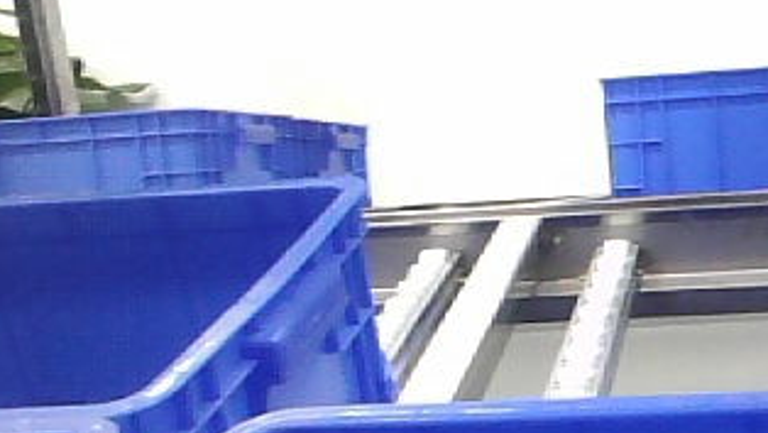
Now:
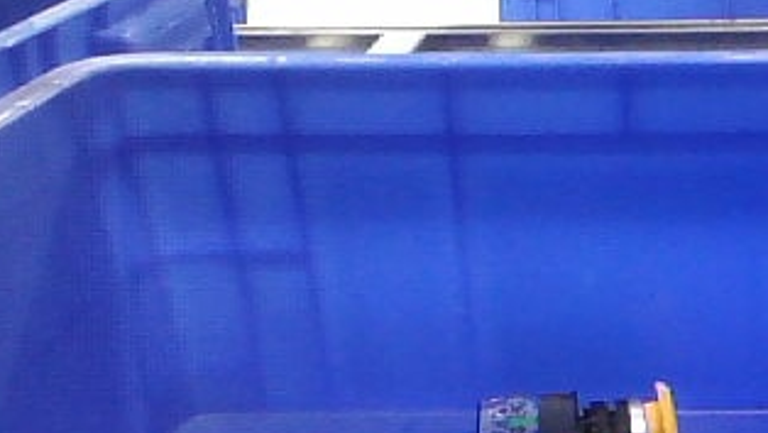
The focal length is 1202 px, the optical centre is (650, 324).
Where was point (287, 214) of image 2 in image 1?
out of view
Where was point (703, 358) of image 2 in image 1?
out of view
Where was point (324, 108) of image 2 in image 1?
out of view
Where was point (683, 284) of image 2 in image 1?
out of view
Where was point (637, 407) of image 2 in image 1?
out of view
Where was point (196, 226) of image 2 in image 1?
out of view
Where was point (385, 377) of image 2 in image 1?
out of view
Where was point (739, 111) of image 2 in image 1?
out of view
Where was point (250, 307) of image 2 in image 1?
out of view
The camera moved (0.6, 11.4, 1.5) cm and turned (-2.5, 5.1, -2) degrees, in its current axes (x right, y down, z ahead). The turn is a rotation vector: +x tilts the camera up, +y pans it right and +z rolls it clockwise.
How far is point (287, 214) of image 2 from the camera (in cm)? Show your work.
Match in image 1: out of view, so can't triangulate
Depth by eye ≈ 49.2 cm
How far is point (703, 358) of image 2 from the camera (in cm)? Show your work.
Match in image 1: out of view, so can't triangulate
Depth by eye ≈ 52.1 cm
